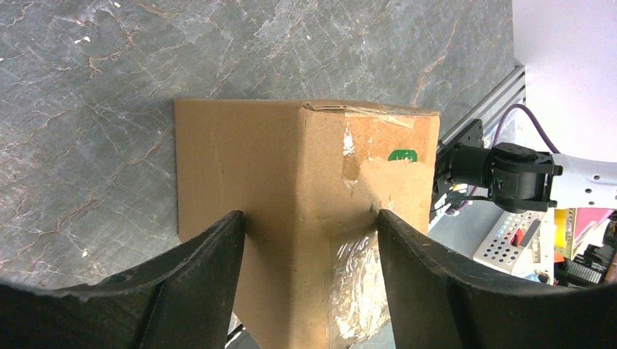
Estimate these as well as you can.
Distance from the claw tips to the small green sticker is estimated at 0.053 metres.
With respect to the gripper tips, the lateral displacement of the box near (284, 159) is 0.010 metres left.
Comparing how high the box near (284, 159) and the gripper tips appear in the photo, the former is higher.
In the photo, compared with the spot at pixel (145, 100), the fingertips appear lower.
